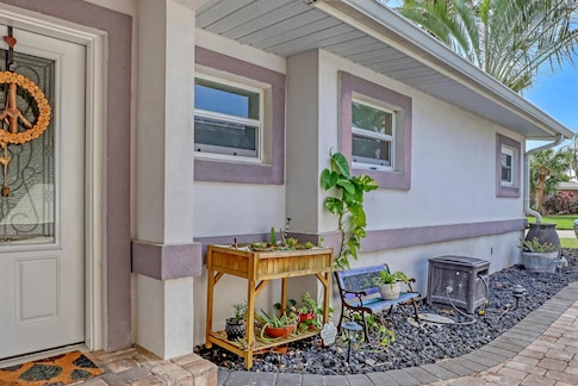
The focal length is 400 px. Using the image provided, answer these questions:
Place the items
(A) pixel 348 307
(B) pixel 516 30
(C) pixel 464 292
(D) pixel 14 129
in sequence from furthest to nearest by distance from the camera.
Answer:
(B) pixel 516 30, (C) pixel 464 292, (A) pixel 348 307, (D) pixel 14 129

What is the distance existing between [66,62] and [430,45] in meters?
3.35

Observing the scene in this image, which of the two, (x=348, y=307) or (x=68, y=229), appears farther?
(x=348, y=307)

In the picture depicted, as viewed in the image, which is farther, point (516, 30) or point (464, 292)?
point (516, 30)

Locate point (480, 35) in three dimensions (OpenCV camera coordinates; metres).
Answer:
(4.10, -3.36, 8.74)

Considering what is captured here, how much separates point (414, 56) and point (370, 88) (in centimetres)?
59

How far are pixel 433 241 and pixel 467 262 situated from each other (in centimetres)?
78

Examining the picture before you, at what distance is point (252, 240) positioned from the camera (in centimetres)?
387

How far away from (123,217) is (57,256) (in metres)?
0.51

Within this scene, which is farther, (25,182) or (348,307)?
(348,307)

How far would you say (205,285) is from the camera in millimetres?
3563

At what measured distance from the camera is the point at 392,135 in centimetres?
529

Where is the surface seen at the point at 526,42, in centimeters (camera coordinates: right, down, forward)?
(467, -296, 805)

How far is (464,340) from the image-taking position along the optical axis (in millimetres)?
3846

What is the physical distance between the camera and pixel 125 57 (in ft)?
9.82

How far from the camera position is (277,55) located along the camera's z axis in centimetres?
416

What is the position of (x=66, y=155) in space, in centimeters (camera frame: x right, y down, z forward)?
(-158, -27, 288)

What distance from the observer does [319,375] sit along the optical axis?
2942mm

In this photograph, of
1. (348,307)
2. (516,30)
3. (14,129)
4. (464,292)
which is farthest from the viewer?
(516,30)

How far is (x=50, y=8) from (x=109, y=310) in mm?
2064

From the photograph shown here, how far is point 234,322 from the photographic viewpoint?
337 centimetres

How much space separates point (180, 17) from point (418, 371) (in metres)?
3.13

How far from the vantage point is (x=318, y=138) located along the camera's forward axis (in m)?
4.01
